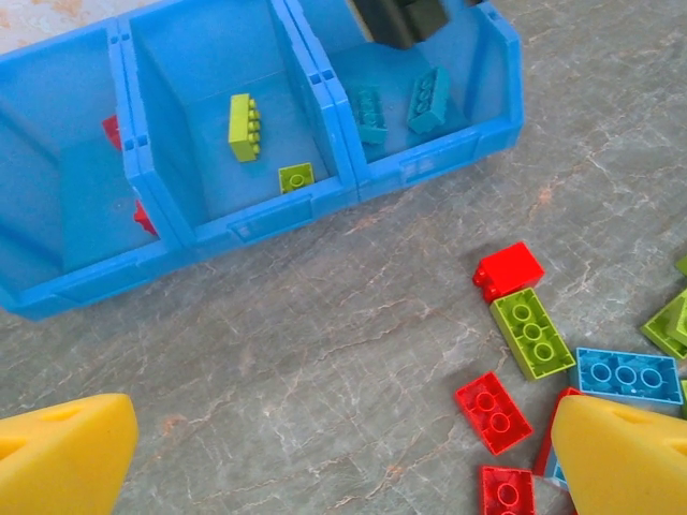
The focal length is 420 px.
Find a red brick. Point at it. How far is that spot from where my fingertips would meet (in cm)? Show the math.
Where the fingertips would meet: at (343, 414), depth ≈ 9.4 cm
Red brick: at (493, 411), depth ≈ 29.9 cm
Ahead = object depth - fingertip depth = 29.9 - 9.4 = 20.5 cm
Right of the fingertips ≈ 10.9 cm
Down from the fingertips ≈ 7.4 cm
Distance = √(ahead² + right² + down²) = √(20.5² + 10.9² + 7.4²) = 24.4 cm
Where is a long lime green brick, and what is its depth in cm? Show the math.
Position in the image: (245, 127)
Edge pixels: (244, 93), (244, 162)
Span in the image = 162 - 93 = 69 px
True span ≈ 7.2 cm
Depth = focal length · true span / span in the image = 420 · 7.2 / 69 = 43.8 cm
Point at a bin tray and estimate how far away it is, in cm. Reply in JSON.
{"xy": [429, 161], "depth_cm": 36.2}
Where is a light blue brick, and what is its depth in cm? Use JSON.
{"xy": [629, 376], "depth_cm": 29.5}
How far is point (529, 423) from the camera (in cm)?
30.6
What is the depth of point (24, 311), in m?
0.348
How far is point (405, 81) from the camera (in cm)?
46.4
